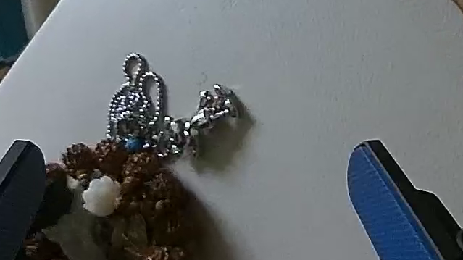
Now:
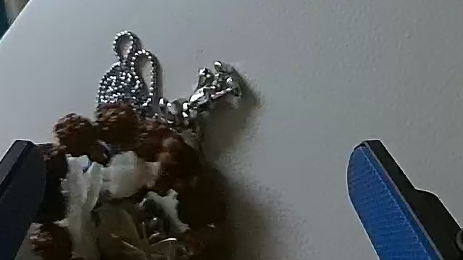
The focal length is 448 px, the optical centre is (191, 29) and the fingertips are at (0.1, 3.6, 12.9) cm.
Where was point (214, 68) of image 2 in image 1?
[214, 90]
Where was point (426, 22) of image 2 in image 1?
[409, 49]
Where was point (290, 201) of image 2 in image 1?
[280, 216]
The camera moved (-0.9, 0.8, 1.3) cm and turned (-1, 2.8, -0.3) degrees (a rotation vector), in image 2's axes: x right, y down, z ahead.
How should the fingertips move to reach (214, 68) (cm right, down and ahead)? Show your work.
In image 1: (214, 90)
Lens distortion: small
Without the rotation = (214, 90) rotated by (1, -2.8, 0.3) degrees = (192, 82)
Disparity in x = 192 − 214 = -22 px
Pixels from centre = 192 − 191 = 1 px
Depth = (focal length × move right − pixels from centre × move ahead) ÷ disparity = (448 × (-0.9) − 1 × 1.3) ÷ (-22) = (-403.2 − 1.3) ÷ (-22) = -404.5 ÷ (-22) = 18.4 cm
Right of the camera = (x − centre x) × depth ÷ focal length = (214 − 191) × 18.4 ÷ 448 = 0.9 cm
Down from the camera = (y − centre y) × depth ÷ focal length = (68 − 29) × 18.4 ÷ 448 = 1.6 cm
Offset = (right, down, depth) − fingertips = (0.9, 1.6, 18.4) − (0.1, 3.6, 12.9) = (0.8, -2.0, 5.5) cm
Is that point where the fingertips would close? no
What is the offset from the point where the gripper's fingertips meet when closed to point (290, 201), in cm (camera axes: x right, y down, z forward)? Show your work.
In image 1: (280, 216)
Lens distortion: significant, but it mostly cancels in the depth
Without the rotation = (280, 216) rotated by (1, -2.8, 0.3) degrees = (256, 206)
Disparity in x = 256 − 290 = -34 px
Pixels from centre = 256 − 191 = 65 px
Depth = (focal length × move right − pixels from centre × move ahead) ÷ disparity = (448 × (-0.9) − 65 × 1.3) ÷ (-34) = (-403.2 − 84.5) ÷ (-34) = -487.7 ÷ (-34) = 14.3 cm
Right of the camera ≈ 3.4 cm
Down from the camera ≈ 6.0 cm
Offset = (right, down, depth) − fingertips = (3.4, 6.0, 14.3) − (0.1, 3.6, 12.9) = (3.3, 2.4, 1.4) cm
Is that point where the fingertips would close? no
